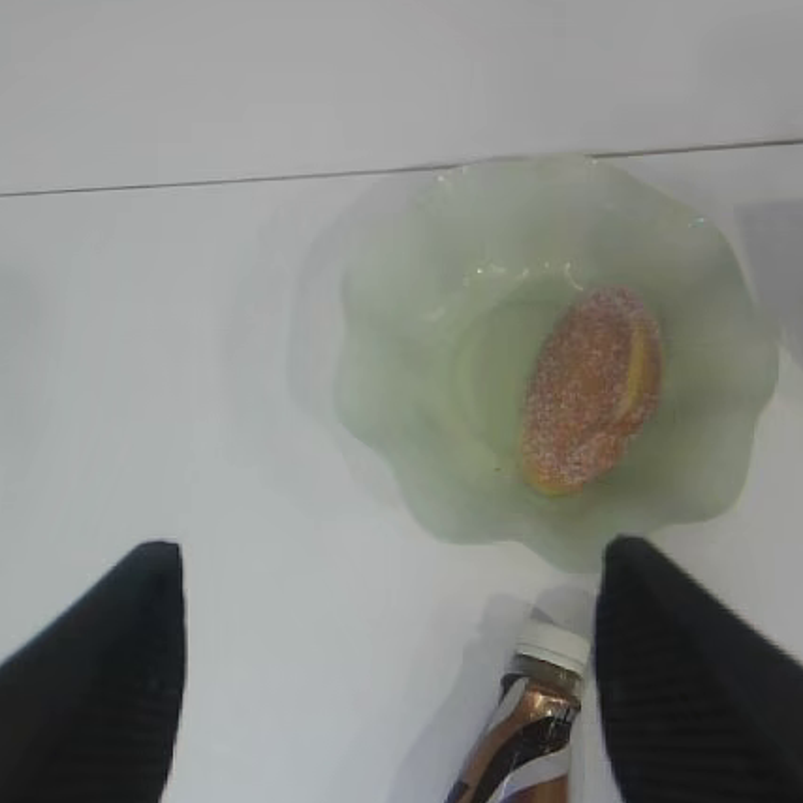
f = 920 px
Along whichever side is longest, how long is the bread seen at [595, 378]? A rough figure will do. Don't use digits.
Eleven centimetres
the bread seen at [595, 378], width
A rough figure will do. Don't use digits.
Six centimetres
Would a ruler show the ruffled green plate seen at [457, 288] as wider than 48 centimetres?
No
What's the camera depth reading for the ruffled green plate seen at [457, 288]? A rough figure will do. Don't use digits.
Fifty-two centimetres
